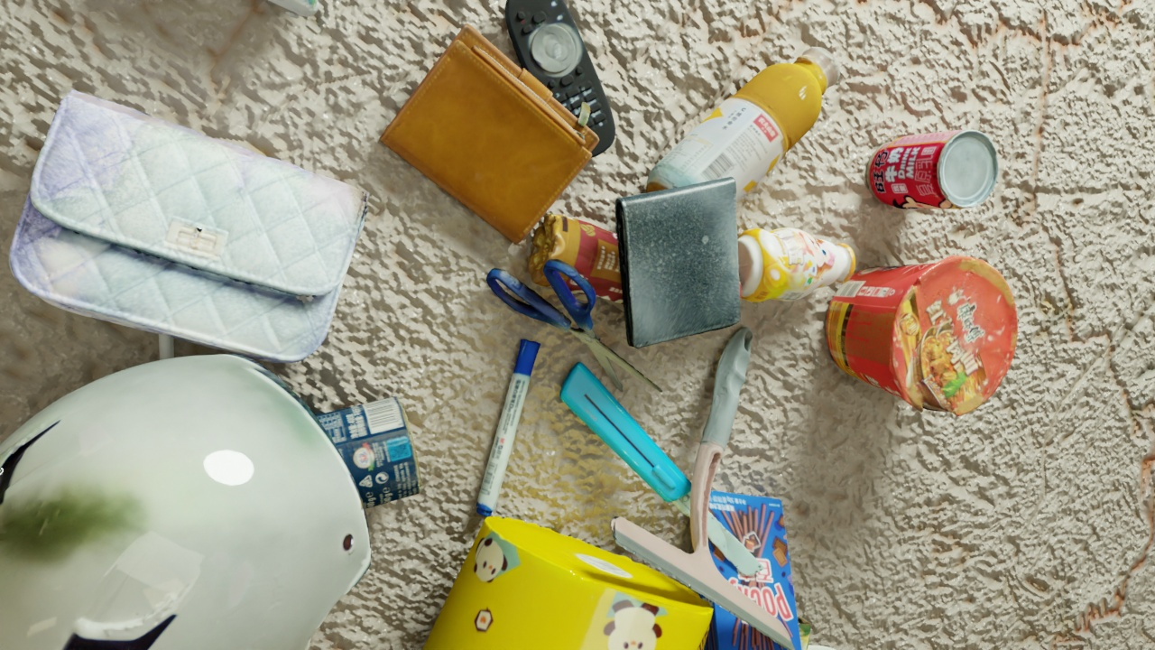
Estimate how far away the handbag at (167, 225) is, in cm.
54.0
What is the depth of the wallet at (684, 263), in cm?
63.4
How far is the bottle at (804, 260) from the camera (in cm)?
71.5
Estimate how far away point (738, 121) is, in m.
0.65
